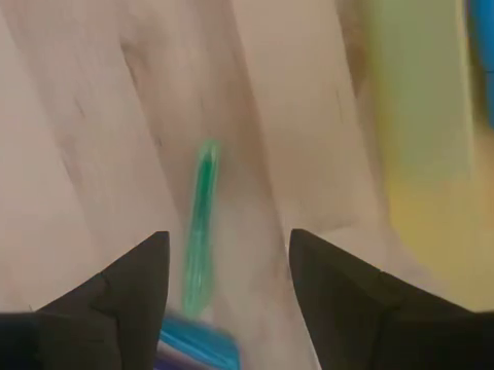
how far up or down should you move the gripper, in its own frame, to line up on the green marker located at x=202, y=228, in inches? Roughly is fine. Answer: 1 down
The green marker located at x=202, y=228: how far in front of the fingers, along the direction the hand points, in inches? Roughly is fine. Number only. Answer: 2
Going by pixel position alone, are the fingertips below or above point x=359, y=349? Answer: above
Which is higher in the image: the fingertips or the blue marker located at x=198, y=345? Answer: the fingertips
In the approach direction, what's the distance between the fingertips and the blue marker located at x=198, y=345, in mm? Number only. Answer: 44
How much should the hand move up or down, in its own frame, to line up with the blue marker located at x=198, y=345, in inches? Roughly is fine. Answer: 4 down
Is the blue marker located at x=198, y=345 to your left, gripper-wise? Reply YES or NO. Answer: YES
